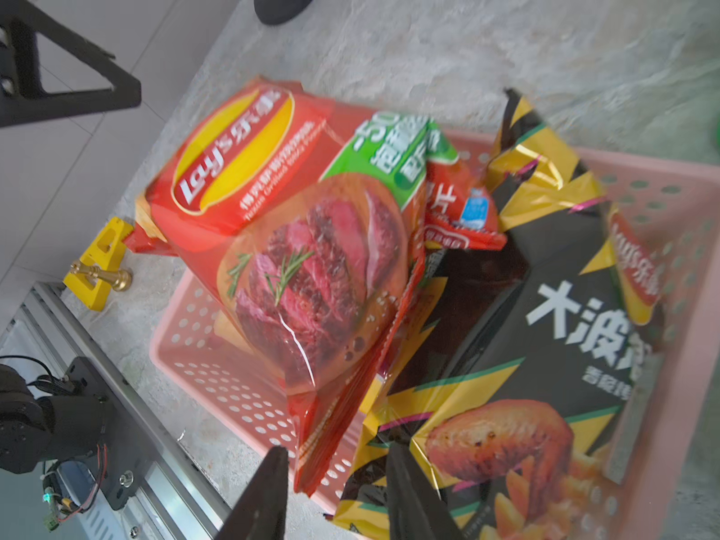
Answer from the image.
<question>Which one is more distant from the lens: the spot at (546, 129) or the orange-red bag at (291, 244)?</question>
<answer>The spot at (546, 129)</answer>
<question>Depth estimate for the spot at (497, 397), please. Give it in cm. No need to be exact.</question>
<answer>About 14 cm</answer>
<question>Find the depth of the spot at (110, 262). Give it in cm. No need to be exact.</question>
<answer>About 43 cm</answer>
<question>What is the distance between the camera and the spot at (234, 223)? Give it in cm. No need to be exact.</question>
<answer>About 13 cm</answer>
<question>Assess if the spot at (572, 172) is at a larger distance from the camera than the spot at (129, 312). Reply YES or NO.</question>
<answer>NO</answer>
<question>depth of the spot at (353, 479)
Give it in cm. No need to be exact.</question>
<answer>About 14 cm</answer>
